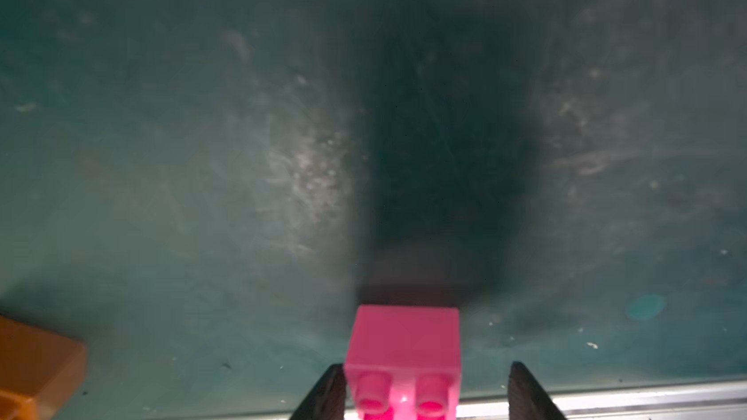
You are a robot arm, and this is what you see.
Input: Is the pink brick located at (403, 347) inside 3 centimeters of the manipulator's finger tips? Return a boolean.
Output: True
